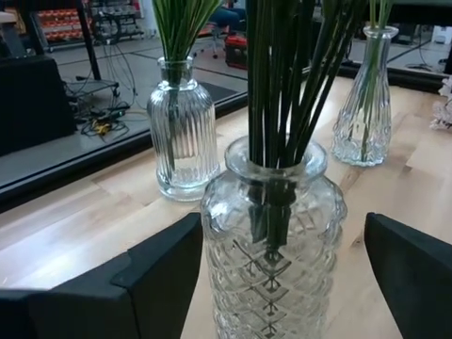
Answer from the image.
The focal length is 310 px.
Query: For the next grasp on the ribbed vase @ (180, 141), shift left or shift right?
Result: left
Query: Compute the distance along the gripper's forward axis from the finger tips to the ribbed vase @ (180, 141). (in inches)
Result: roughly 6.9 inches
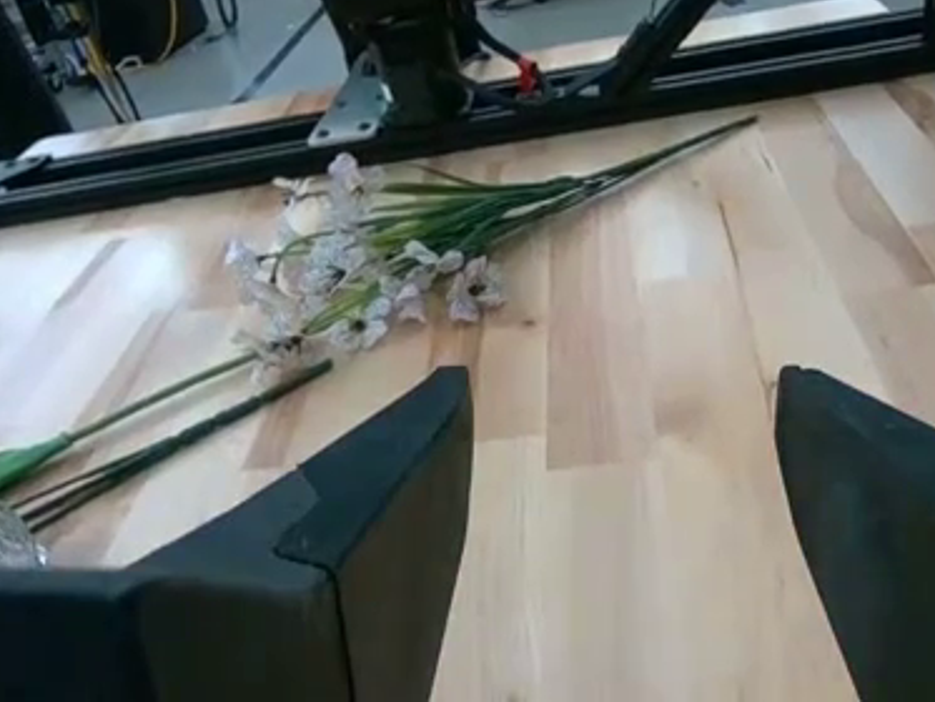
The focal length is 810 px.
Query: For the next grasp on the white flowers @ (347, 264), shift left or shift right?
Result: left
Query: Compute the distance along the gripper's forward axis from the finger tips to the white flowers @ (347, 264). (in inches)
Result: roughly 11.5 inches
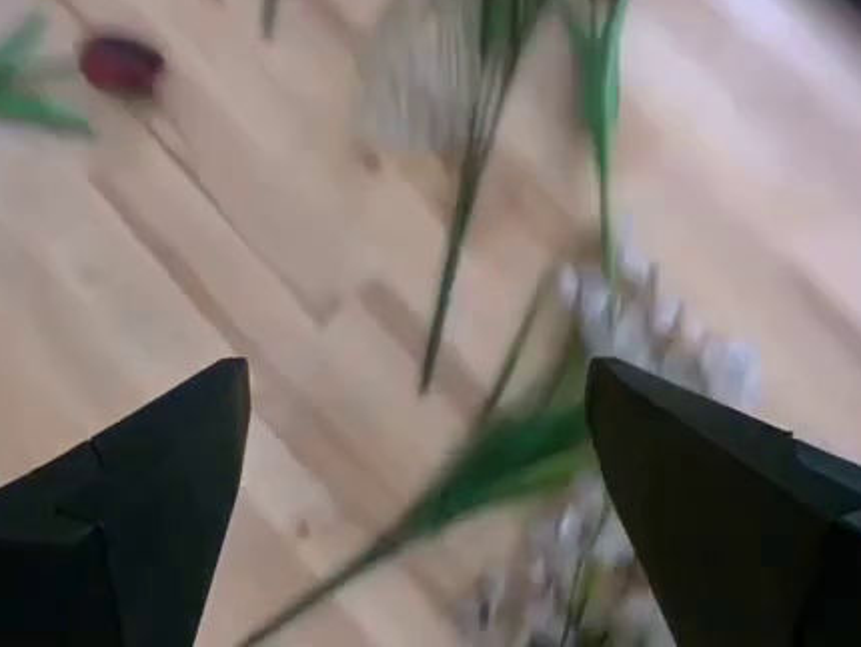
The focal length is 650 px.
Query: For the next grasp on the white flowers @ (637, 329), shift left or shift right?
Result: right
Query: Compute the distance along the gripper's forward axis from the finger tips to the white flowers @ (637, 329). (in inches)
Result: roughly 9.0 inches
